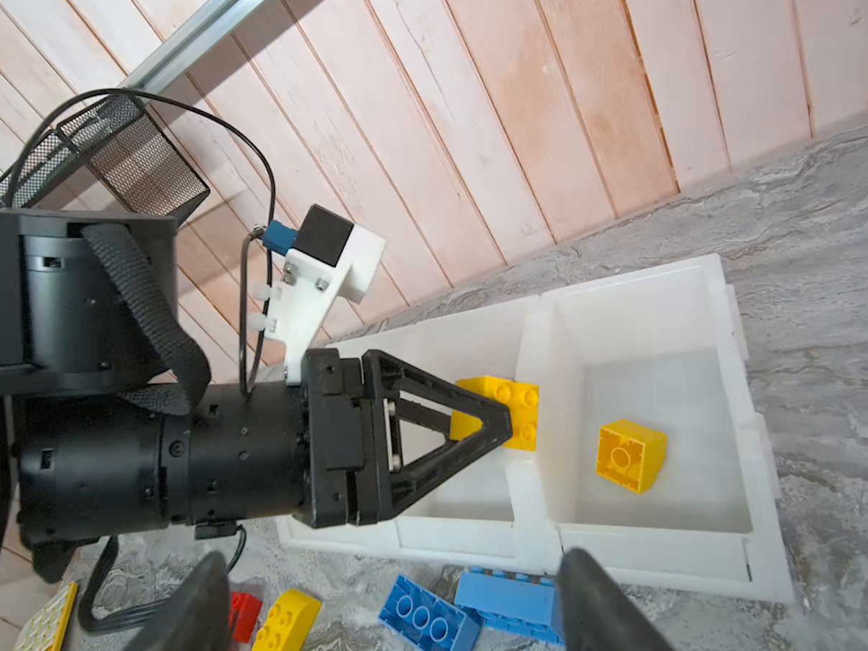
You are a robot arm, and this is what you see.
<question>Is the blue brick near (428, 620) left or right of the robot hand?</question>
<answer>right</answer>
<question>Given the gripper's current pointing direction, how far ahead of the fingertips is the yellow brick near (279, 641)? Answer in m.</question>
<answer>0.164 metres</answer>
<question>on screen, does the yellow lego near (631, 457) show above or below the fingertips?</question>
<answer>above</answer>
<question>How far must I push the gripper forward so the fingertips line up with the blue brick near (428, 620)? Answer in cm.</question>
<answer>13.5 centimetres</answer>
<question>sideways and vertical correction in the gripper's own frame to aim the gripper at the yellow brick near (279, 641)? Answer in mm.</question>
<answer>left: 85 millimetres and down: 304 millimetres</answer>
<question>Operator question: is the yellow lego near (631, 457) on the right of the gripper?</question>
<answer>yes</answer>
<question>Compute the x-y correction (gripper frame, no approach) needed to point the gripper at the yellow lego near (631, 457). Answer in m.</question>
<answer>right: 0.158 metres and down: 0.139 metres</answer>
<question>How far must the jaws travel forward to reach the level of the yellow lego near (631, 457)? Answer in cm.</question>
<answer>17.4 centimetres</answer>
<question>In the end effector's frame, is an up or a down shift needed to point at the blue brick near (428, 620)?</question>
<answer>down</answer>
